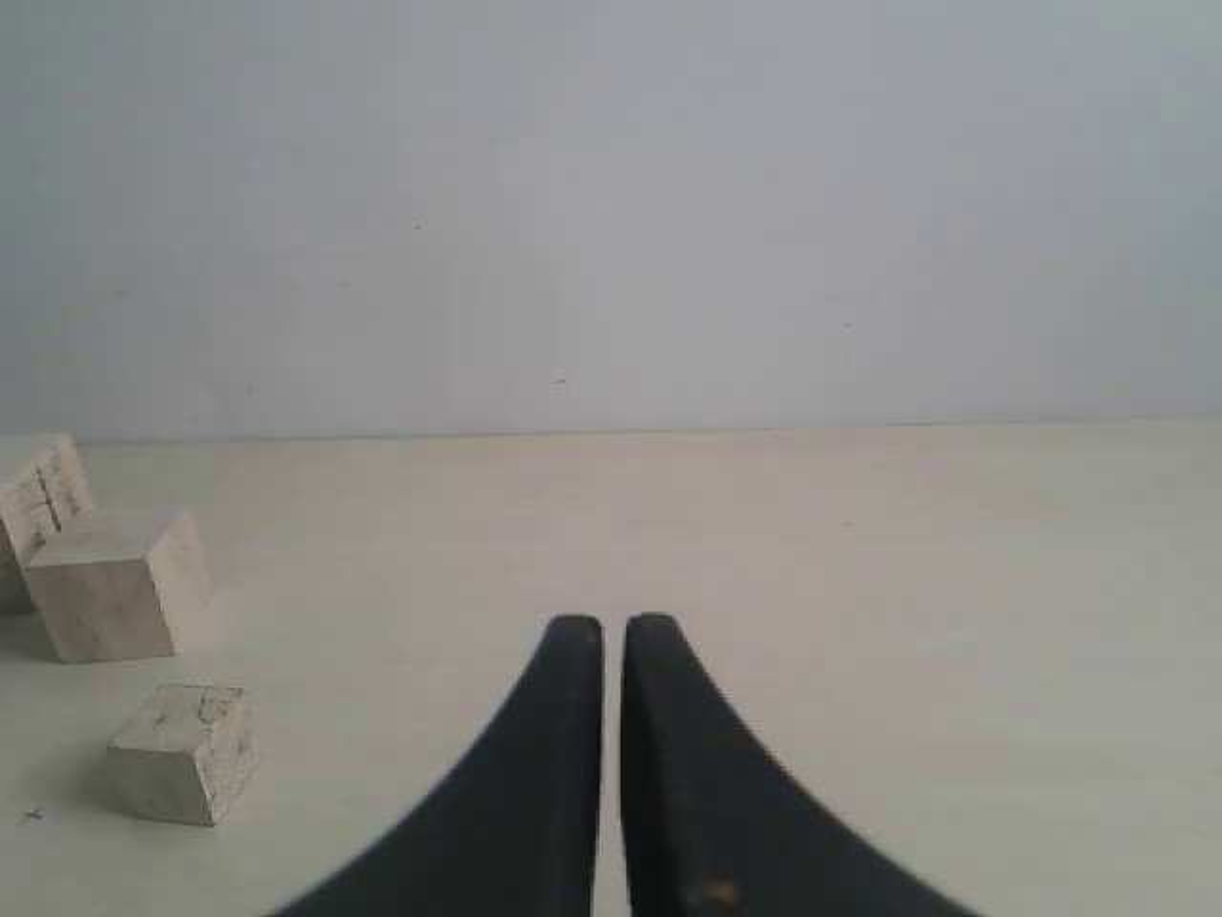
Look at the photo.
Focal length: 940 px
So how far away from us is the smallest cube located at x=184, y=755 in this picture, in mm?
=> 369 mm
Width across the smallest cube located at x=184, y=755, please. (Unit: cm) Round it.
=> 6 cm
